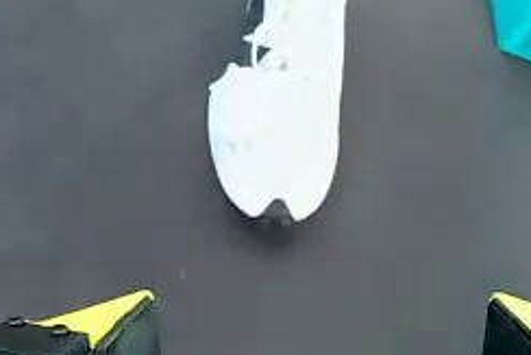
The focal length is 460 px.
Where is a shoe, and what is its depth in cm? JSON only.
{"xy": [275, 101], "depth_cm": 33.4}
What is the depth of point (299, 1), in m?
0.359
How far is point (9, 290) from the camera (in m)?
0.285
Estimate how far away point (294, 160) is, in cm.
32.6
